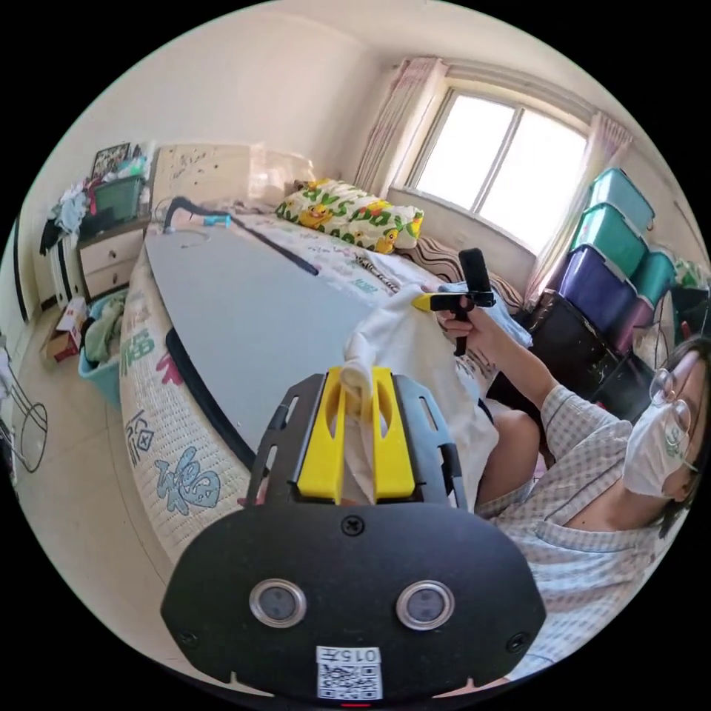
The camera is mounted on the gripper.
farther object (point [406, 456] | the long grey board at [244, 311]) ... The long grey board at [244, 311]
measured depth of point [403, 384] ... 10.3 centimeters
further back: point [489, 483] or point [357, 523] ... Point [489, 483]
